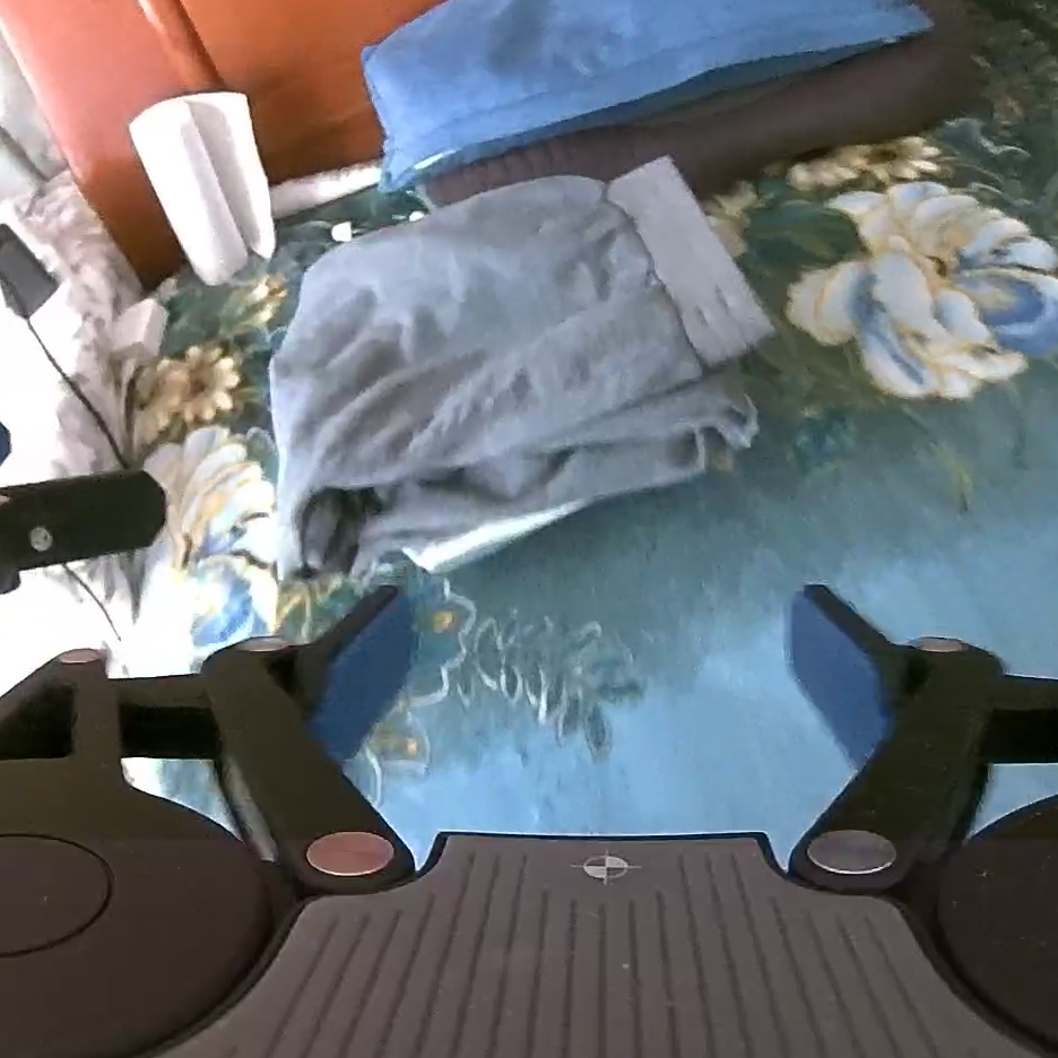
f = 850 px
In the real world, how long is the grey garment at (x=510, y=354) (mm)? 262 mm
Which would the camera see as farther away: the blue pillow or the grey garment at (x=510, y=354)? The blue pillow
